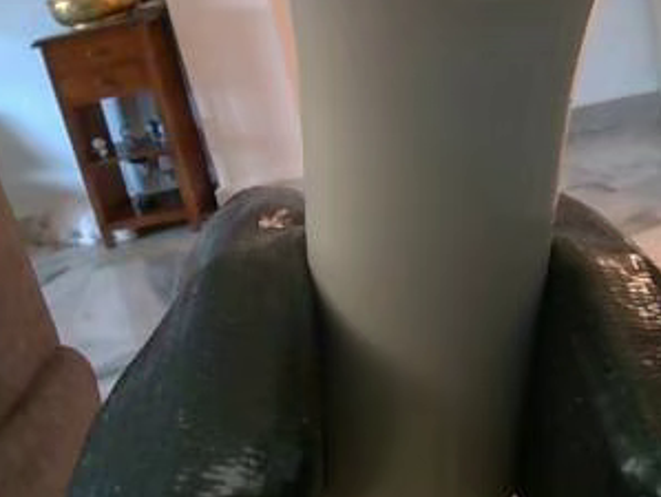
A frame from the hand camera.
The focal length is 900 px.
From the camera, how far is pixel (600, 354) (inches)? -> Around 2.7 inches
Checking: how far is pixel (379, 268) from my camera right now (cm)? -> Around 6.9 centimeters
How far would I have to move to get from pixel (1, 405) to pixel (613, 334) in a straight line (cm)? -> Around 97.4 centimeters
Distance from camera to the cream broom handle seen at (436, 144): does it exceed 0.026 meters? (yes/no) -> Yes
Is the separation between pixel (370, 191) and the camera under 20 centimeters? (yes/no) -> Yes
